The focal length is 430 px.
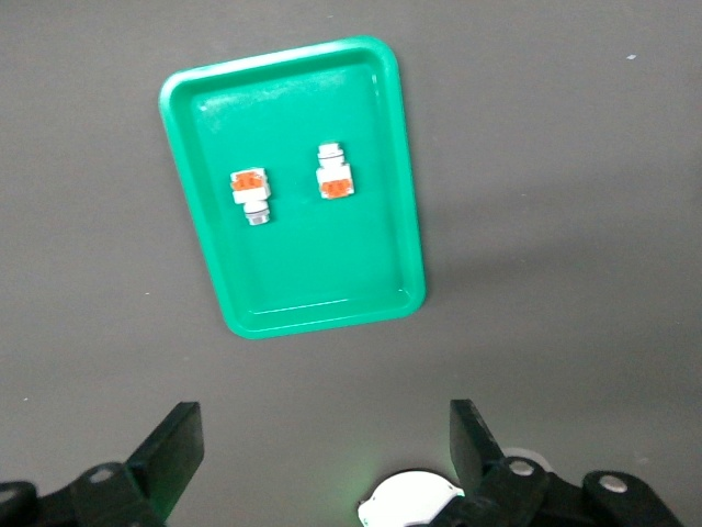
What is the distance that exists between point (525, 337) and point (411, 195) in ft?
0.880

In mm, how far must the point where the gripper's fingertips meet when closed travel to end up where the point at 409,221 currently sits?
377

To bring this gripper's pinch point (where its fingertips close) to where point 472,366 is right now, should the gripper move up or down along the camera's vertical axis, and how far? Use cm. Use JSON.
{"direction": "down", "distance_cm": 7.9}

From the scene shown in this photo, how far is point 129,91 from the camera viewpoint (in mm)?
489

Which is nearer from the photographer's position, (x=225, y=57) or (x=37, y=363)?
(x=225, y=57)

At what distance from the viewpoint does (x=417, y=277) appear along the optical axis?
54.0cm

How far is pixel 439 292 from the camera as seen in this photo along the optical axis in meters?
0.573

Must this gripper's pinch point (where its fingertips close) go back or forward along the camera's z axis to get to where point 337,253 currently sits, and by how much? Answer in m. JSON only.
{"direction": "forward", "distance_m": 0.390}

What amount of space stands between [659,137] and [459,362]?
377 millimetres

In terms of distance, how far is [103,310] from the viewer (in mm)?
587

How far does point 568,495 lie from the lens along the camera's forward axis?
3.97 inches

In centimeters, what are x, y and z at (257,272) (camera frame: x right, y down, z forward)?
(-12.9, 0.6, 56.4)

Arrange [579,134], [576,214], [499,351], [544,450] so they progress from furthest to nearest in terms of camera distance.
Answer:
1. [544,450]
2. [499,351]
3. [576,214]
4. [579,134]

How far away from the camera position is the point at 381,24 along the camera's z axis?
1.521 feet

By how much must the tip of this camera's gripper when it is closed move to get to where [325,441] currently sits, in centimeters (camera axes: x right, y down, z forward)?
(-3.5, 20.9, 49.8)

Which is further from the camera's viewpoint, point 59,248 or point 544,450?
point 544,450

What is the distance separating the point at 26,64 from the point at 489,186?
557 millimetres

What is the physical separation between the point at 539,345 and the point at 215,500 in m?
0.579

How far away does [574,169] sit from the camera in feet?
1.689

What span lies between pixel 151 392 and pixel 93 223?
0.860 ft

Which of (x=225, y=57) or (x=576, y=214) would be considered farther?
(x=576, y=214)

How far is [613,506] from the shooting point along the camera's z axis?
0.089 meters

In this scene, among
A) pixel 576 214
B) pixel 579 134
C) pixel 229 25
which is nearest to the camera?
pixel 229 25

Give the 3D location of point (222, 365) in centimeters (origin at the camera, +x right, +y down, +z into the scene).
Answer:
(-19.2, 14.1, 61.6)

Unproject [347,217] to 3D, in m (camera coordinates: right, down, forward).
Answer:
(-0.009, -0.063, 0.538)

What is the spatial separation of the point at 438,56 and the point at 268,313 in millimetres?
381

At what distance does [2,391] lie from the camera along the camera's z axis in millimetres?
636
